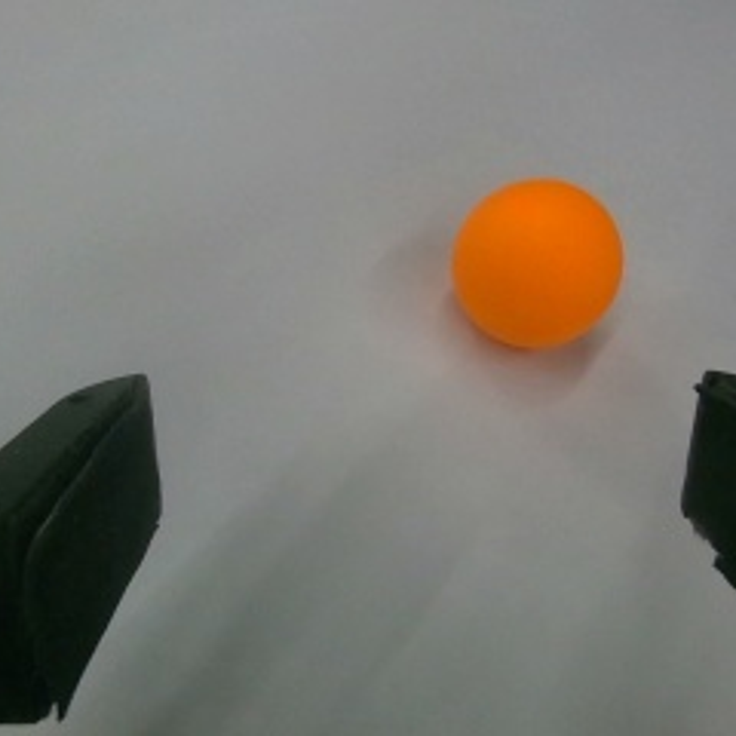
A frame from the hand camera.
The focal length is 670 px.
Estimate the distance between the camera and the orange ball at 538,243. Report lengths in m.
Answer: 0.145 meters.
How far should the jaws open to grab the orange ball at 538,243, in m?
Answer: 0.037 meters.
